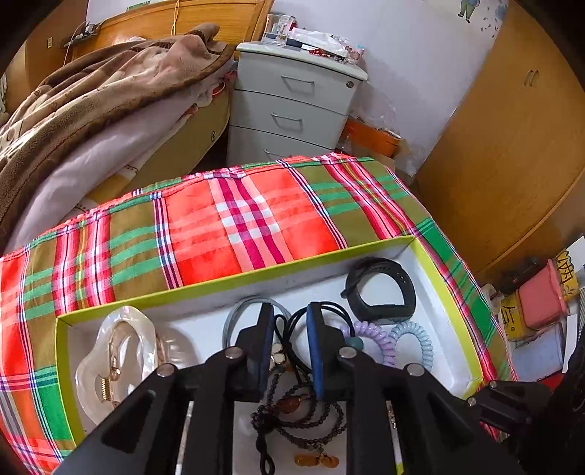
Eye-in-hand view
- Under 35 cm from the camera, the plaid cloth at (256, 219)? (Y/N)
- Y
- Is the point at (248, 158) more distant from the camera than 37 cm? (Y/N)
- Y
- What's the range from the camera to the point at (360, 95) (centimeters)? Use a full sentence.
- The distance between the lens and the point at (360, 95) is 74 cm.
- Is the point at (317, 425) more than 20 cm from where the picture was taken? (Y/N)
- N
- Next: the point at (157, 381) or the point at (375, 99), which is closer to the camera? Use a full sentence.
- Between the point at (157, 381) and the point at (375, 99), the one closer to the camera is the point at (157, 381).
